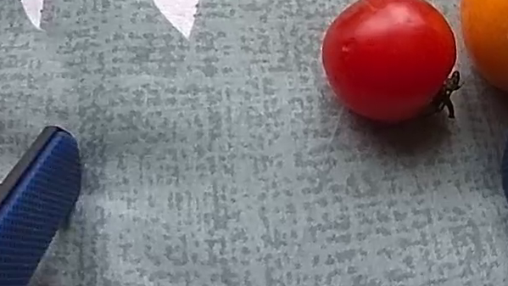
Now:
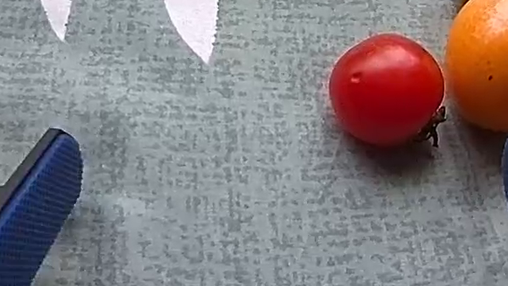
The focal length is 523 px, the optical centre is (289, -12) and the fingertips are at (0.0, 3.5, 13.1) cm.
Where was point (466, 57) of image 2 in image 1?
[482, 11]
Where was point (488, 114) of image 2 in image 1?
out of view
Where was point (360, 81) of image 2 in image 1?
[353, 50]
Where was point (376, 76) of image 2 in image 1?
[373, 42]
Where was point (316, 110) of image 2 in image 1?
[313, 82]
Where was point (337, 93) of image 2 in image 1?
[330, 64]
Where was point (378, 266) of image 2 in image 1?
[386, 262]
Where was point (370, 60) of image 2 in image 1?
[366, 23]
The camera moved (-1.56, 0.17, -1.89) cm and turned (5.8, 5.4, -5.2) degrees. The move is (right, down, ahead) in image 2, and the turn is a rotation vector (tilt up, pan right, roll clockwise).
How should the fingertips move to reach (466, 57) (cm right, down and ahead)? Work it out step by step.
Same point in image 1: (482, 11)
Lens distortion: small
Without the rotation = (482, 11) rotated by (-5.8, -5.4, 5.2) degrees = (424, 78)
Shift in x = 424 - 466 = -42 px
Pixels from centre = 424 - 289 = 135 px
Depth = (focal length * move right - pixels from centre * move ahead) / shift = (523 * (-1.56) - 135 * (-1.89)) / (-42) = (-815.88 - (-255.15)) / (-42) = -560.73 / (-42) = 13.4 cm
Right of the camera: about 4.7 cm
Down from the camera: about 1.8 cm
From the fingertips = (right, down, depth) - fingertips = (4.7, 1.8, 13.4) - (0.0, 3.5, 13.1) = (4.7, -1.7, 0.3) cm
Between the fingers? maybe
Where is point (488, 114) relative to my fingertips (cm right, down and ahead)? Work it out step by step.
Same point in image 1: out of view, so can't triangulate
Depth: about 12.9 cm
Right of the camera: about 5.3 cm
Down from the camera: about 3.3 cm
From the fingertips = (right, down, depth) - fingertips = (5.3, 3.3, 12.9) - (0.0, 3.5, 13.1) = (5.3, -0.2, -0.2) cm
Between the fingers? no
